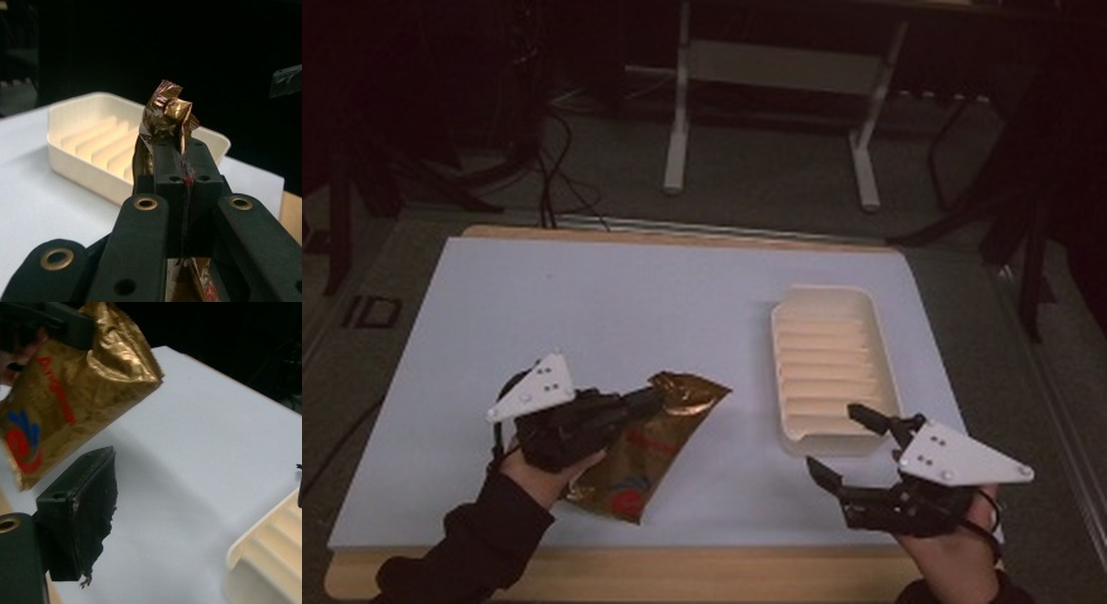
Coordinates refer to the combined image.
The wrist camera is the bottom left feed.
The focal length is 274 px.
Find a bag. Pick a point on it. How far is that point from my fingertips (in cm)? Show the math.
Where the fingertips would meet: pixel (202, 474), depth ≈ 11.2 cm
Bag: pixel (64, 397), depth ≈ 22.8 cm
Forward = object depth − fingertip depth = 22.8 − 11.2 = 11.6 cm
Right of the fingertips ≈ -10.6 cm
Down from the fingertips ≈ -5.6 cm
Distance = √(forward² + right² + down²) = √(11.6² + (-10.6)² + (-5.6)²) = 16.7 cm
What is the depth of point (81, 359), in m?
0.214
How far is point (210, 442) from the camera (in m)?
0.440
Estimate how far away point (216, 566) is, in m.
0.279
